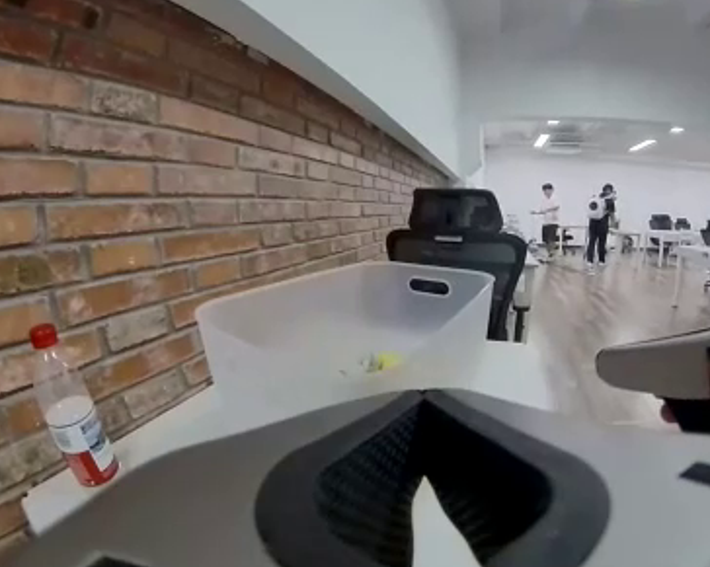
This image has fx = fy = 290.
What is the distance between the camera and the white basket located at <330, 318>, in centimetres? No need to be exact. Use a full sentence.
Measured from the camera, the white basket located at <330, 318> is 50 cm away.

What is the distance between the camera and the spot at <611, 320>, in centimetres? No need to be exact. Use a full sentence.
Measured from the camera, the spot at <611, 320> is 219 cm away.

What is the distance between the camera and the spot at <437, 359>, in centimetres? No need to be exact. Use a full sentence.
Measured from the camera, the spot at <437, 359> is 24 cm away.

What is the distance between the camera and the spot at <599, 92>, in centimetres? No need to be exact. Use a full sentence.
Measured from the camera, the spot at <599, 92> is 176 cm away.

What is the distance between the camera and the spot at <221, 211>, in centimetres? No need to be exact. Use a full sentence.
Measured from the camera, the spot at <221, 211> is 56 cm away.

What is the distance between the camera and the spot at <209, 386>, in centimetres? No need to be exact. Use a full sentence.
Measured from the camera, the spot at <209, 386> is 57 cm away.

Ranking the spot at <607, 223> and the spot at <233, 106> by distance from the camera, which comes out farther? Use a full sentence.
Ranking the spot at <607, 223> and the spot at <233, 106> by depth, the farther comes out as the spot at <607, 223>.

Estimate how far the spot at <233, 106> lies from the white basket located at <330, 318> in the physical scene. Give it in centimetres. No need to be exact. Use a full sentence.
Between the white basket located at <330, 318> and the spot at <233, 106>, the distance is 47 cm.

